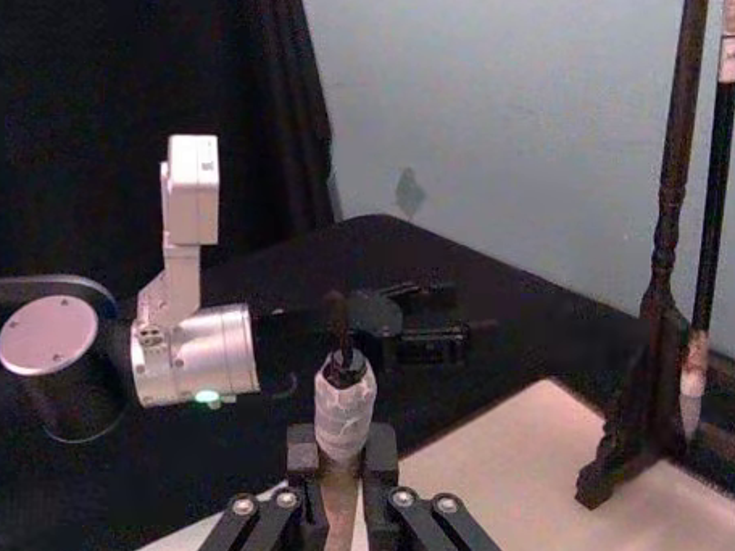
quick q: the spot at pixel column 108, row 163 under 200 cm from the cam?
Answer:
Yes.
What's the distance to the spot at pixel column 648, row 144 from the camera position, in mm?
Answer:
~548 mm.
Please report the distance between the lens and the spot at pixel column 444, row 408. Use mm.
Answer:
~531 mm.
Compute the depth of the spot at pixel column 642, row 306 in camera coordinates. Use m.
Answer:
~0.398 m.
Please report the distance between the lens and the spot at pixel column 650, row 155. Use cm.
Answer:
~55.2 cm.
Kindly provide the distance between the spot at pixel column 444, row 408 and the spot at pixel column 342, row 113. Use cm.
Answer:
~54.3 cm.
